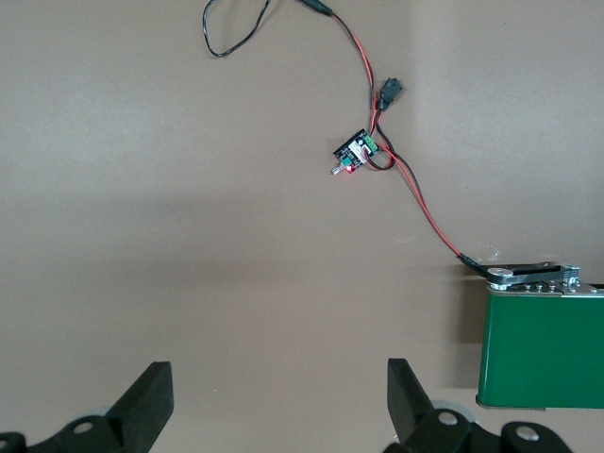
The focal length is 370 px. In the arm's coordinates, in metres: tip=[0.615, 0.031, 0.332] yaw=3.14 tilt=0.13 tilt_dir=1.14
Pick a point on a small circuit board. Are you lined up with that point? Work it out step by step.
Small circuit board: at (353, 153)
Spot straight below the gripper: (310, 225)
Gap right in the picture ≈ 0.056 m
Gap up in the picture ≈ 0.095 m
Picture right, in the arm's axes = (cos(yaw), sin(yaw)) = (cos(3.14), sin(3.14)) = (-1.000, 0.002)
Picture up, in the arm's axes = (-sin(yaw), cos(yaw)) = (-0.002, -1.000)
Move = gap right × picture right + gap up × picture up = 0.056 × (-1.000, 0.002) + 0.095 × (-0.002, -1.000) = (-0.056, -0.095) m
New position = tip + move = (0.615, 0.031) + (-0.056, -0.095) = (0.559, -0.064) m
Length of the move = √((-0.056)² + (-0.095)²) = 0.110 m
Lined up (within 0.02 m)? 0.110 ≥ 0.02, so no
